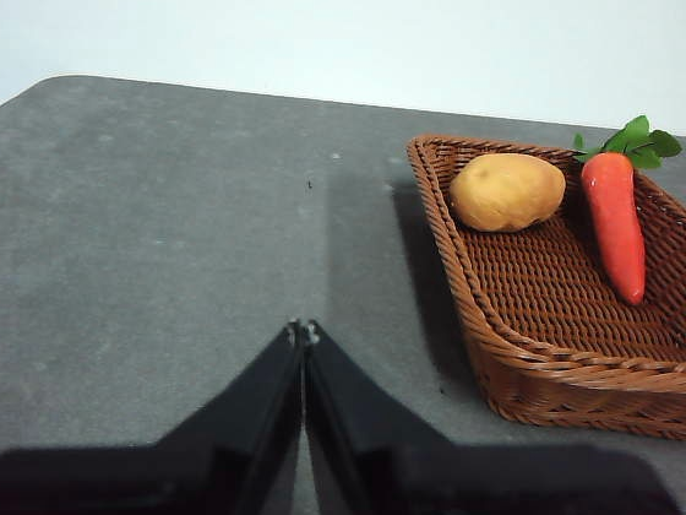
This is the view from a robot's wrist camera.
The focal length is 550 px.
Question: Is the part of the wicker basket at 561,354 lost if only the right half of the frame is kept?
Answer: No

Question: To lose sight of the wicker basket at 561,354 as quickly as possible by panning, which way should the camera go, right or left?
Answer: Left

